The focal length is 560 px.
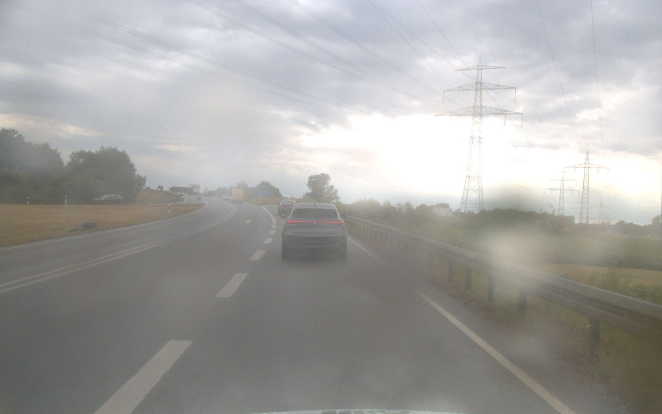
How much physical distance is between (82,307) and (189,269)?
14.9ft

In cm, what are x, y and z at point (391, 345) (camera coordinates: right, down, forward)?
(61, 148, 613)

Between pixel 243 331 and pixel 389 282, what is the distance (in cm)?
483

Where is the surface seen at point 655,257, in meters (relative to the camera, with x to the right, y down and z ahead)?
(29.41, 4.75, 51.25)

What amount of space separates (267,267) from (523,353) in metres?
8.61

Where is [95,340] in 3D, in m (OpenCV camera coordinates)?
(-2.71, 1.47, 6.27)

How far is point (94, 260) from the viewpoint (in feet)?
47.0

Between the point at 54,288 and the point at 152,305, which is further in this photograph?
the point at 54,288

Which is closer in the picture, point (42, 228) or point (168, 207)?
point (42, 228)

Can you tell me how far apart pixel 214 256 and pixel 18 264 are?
4878mm

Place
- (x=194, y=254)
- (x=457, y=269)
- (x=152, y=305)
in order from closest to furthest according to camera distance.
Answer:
1. (x=152, y=305)
2. (x=457, y=269)
3. (x=194, y=254)

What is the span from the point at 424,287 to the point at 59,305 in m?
6.12

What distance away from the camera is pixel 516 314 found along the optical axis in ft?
25.6

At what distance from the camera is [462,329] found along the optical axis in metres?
7.00

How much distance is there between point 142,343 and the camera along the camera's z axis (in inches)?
241

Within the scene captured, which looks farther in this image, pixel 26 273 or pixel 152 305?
pixel 26 273

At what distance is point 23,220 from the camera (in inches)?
1369

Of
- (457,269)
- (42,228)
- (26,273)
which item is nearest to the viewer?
(26,273)

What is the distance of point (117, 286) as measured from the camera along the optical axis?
10.2m

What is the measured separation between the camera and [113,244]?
1991 centimetres

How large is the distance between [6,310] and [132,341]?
3093 mm

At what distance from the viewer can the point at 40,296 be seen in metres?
9.17

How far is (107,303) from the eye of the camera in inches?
332
